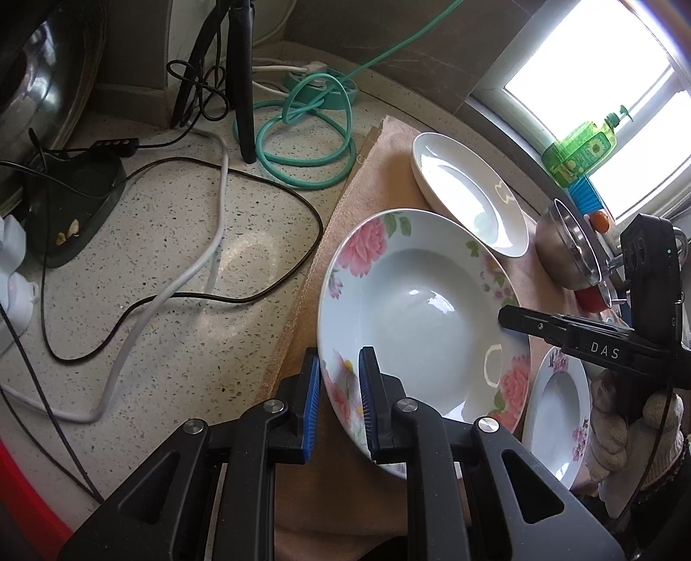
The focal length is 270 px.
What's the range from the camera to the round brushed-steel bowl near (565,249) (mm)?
253
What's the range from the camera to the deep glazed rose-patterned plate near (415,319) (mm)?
179
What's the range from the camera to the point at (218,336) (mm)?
171
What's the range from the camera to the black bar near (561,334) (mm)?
128
